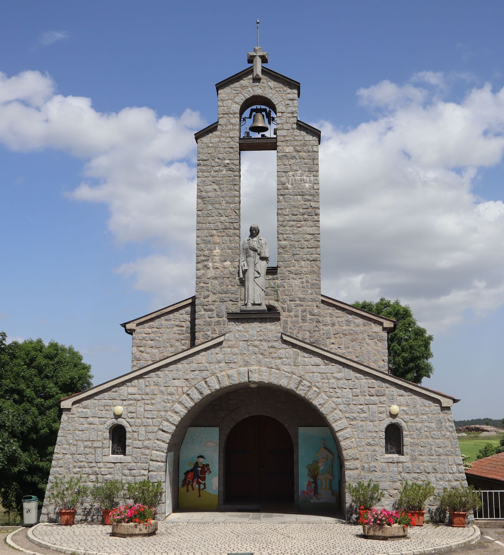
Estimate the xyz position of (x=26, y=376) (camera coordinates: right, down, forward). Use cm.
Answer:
(-1091, 479, 2869)

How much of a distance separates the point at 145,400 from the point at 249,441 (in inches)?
162

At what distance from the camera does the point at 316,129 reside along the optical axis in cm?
1942

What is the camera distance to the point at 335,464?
664 inches

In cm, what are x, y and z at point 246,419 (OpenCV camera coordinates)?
(-16, 430, 1800)

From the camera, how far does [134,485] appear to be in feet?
48.5

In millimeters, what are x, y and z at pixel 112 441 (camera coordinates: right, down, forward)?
(-3621, 4263, 15469)

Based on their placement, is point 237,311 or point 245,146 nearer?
point 237,311

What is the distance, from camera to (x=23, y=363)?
29.1 meters

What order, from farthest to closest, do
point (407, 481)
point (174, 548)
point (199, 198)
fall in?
1. point (199, 198)
2. point (407, 481)
3. point (174, 548)

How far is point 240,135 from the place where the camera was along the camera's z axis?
19594 mm

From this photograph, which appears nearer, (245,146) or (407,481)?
(407,481)

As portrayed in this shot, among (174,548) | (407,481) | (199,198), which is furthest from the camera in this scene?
(199,198)

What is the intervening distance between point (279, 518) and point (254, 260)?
269 inches

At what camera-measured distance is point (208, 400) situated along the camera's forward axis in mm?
15875

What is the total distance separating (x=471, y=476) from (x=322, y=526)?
8366 millimetres

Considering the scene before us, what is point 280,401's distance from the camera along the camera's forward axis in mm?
17453

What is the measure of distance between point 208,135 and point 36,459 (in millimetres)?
17063

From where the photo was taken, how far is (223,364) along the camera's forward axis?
50.7ft

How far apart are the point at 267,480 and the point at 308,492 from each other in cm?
150

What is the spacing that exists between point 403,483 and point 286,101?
12.3 meters

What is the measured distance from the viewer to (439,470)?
14625 millimetres

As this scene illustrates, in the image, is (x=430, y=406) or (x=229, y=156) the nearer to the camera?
(x=430, y=406)
